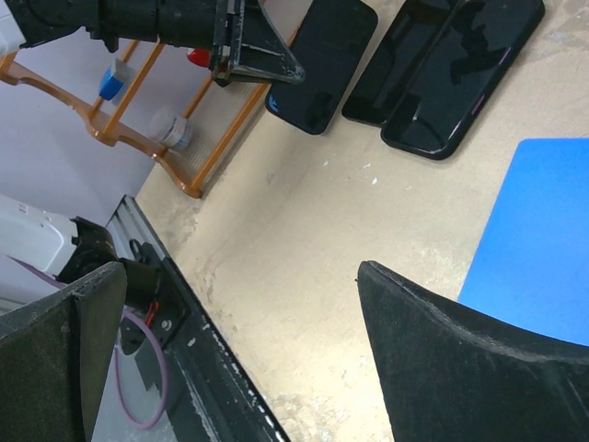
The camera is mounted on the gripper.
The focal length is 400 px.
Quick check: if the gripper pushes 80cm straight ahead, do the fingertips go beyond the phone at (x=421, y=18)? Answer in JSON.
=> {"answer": true}
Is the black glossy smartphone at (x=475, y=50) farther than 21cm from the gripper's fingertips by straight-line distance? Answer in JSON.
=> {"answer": true}
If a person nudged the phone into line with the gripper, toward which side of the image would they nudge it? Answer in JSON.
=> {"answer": "left"}
